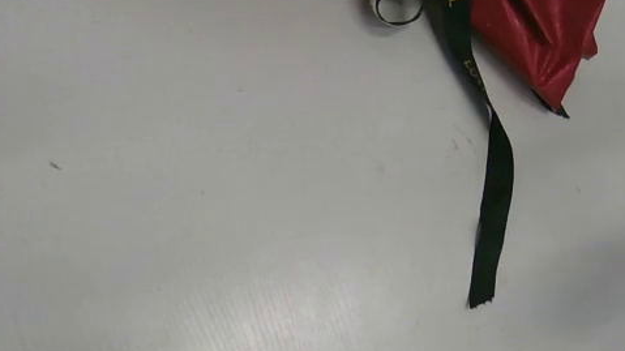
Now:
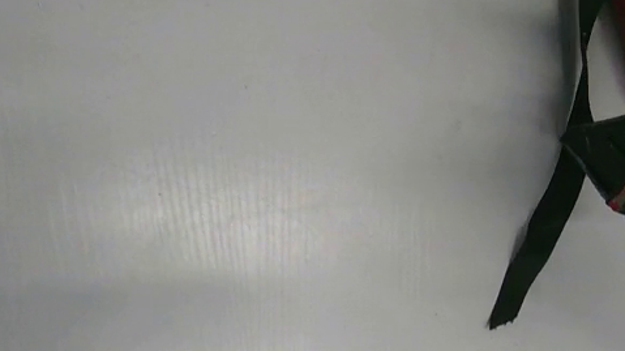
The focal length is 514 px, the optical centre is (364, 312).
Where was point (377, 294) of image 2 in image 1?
[359, 319]
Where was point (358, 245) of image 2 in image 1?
[329, 284]
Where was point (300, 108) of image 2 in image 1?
[249, 194]
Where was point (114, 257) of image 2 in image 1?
[137, 345]
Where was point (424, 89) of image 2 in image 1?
[344, 149]
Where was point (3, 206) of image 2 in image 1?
[49, 329]
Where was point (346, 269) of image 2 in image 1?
[325, 306]
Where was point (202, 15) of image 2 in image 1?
[157, 153]
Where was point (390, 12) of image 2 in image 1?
[297, 104]
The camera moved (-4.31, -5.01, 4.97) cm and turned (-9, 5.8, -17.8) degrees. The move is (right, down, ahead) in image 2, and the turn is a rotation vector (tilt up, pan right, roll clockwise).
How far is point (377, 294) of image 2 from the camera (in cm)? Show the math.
Match in image 1: (359, 319)
Lens distortion: small
Without the rotation = (359, 319) rotated by (9, -5.8, 17.8) degrees = (318, 229)
Disparity in y = 229 - 294 = -65 px
Pixels from centre = 229 - 312 = -83 px
Depth = (focal length · move down - pixels from centre · move ahead) / disparity = (514 · (-5.01) - (-83) · 4.97) / (-65) = (-2575.14 - (-412.51)) / (-65) = -2162.63 / (-65) = 33.3 cm
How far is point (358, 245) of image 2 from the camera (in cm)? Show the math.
Match in image 1: (329, 284)
Lens distortion: small
Without the rotation = (329, 284) rotated by (9, -5.8, 17.8) degrees = (299, 184)
Disparity in y = 184 - 245 = -61 px
Pixels from centre = 184 - 312 = -128 px
Depth = (focal length · move down - pixels from centre · move ahead) / disparity = (514 · (-5.01) - (-128) · 4.97) / (-61) = (-2575.14 - (-636.16)) / (-61) = -1938.98 / (-61) = 31.8 cm
